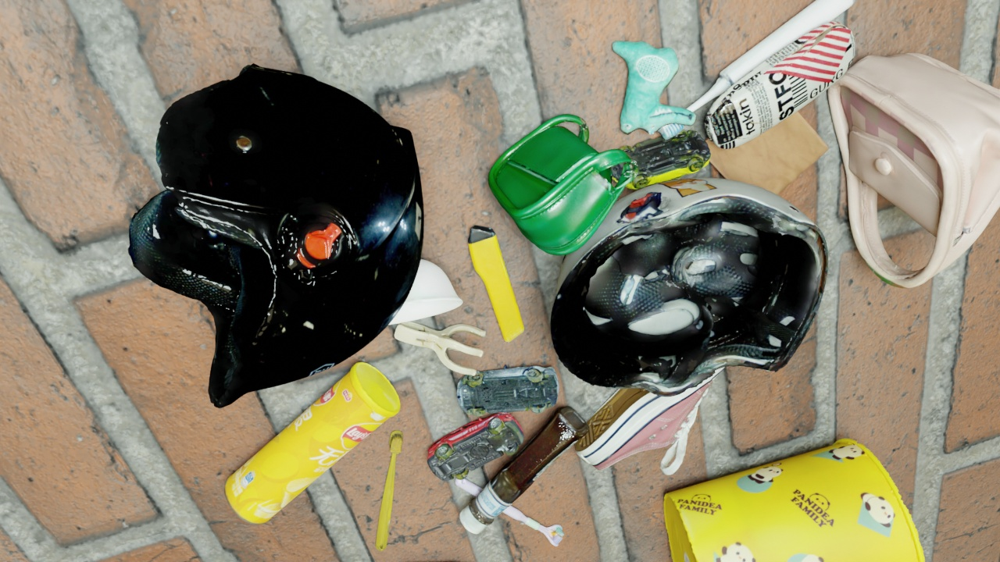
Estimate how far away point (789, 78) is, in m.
0.678
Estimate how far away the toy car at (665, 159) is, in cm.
74.0
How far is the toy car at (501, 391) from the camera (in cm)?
84.4
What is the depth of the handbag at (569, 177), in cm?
68.2
